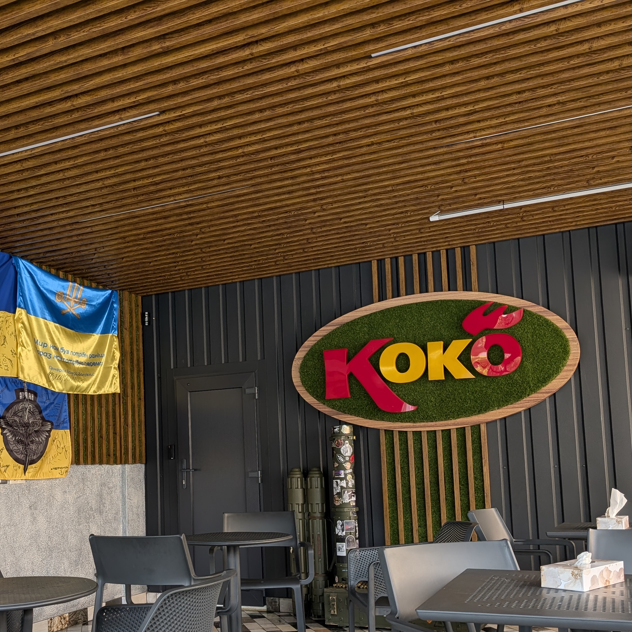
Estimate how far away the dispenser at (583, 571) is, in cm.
200.4
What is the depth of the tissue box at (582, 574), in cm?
200.3
